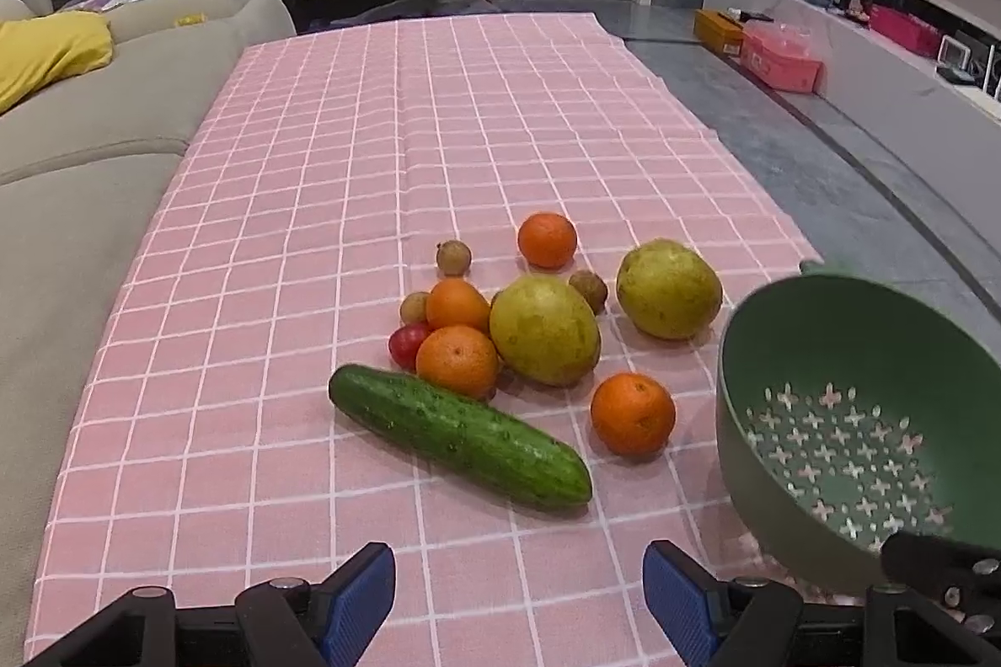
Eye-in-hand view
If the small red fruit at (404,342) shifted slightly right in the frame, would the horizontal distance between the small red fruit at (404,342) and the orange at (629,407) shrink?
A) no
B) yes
B
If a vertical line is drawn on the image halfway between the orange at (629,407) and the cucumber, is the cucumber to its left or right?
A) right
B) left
B
